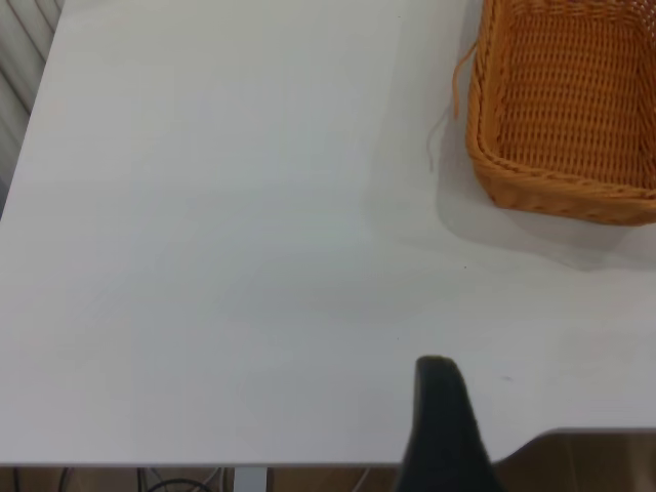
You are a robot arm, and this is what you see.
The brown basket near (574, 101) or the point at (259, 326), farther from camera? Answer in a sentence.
The brown basket near (574, 101) sits farther back.
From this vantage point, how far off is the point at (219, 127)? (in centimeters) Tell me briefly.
Looks like 58.4cm.
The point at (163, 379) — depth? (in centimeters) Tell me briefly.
Looks like 47.6cm.
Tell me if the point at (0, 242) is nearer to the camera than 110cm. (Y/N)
Y.
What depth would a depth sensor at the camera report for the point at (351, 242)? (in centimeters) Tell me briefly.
52.9cm.
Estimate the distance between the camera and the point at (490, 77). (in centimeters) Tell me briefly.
Roughly 51.1cm from the viewpoint.
